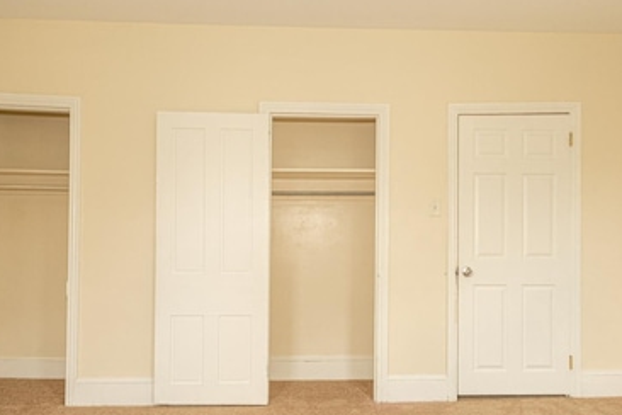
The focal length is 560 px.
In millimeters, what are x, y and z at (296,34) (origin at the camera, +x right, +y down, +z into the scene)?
(-103, -1302, 4350)

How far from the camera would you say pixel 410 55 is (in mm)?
4368

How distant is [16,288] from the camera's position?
4.96 m

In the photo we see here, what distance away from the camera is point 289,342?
5.00 meters

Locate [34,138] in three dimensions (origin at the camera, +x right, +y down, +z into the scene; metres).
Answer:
(-2.41, -0.60, 5.07)

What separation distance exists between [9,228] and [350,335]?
10.3ft

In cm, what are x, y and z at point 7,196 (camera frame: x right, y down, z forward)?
(-263, -9, 501)

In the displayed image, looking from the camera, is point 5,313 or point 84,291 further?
point 5,313

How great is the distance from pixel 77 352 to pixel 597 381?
12.8 ft

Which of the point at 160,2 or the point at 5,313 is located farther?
the point at 5,313

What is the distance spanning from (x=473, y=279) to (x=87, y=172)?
301 centimetres

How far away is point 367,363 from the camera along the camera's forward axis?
4.96 meters

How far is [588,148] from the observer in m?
4.32

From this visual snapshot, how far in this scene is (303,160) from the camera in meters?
5.12

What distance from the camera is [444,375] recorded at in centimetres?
421

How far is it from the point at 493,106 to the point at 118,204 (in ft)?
9.62

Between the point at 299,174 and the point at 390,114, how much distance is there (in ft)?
3.41

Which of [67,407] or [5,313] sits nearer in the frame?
[67,407]

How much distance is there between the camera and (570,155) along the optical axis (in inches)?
170

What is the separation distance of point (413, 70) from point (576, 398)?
110 inches

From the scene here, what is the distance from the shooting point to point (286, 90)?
4.33 metres
